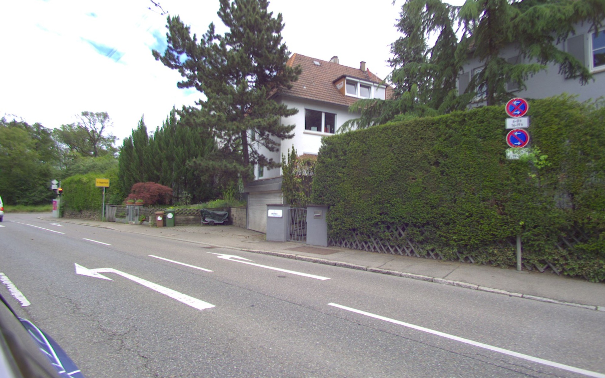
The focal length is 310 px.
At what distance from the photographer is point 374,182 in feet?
29.2

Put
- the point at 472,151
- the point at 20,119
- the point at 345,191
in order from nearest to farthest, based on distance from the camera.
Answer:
the point at 472,151
the point at 345,191
the point at 20,119

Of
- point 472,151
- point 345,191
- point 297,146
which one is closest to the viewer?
point 472,151

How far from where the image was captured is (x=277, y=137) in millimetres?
18973

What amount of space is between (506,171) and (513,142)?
2.12ft

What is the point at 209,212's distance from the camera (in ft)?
64.5

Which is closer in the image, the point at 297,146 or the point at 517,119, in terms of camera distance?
the point at 517,119

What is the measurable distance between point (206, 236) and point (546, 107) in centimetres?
1279

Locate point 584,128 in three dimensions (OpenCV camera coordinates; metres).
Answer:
(5.54, -1.10, 6.06)

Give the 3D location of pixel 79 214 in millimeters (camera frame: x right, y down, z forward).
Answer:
(-20274, 2408, 29254)

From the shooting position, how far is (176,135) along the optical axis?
999 inches

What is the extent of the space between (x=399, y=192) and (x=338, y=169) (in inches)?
82.8

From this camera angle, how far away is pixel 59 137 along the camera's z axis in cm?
7788

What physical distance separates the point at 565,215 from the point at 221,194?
80.3ft

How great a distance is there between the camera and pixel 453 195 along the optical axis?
7.59 metres

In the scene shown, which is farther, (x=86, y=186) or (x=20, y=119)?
(x=20, y=119)

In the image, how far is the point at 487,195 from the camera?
276 inches

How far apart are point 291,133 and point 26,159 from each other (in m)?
56.4

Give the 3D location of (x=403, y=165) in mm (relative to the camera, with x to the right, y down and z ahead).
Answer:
(2805, -587, 8364)

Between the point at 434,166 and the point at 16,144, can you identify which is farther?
the point at 16,144

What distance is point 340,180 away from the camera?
9706 mm

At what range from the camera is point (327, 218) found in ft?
33.5

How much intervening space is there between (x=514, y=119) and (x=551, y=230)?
2.37 meters
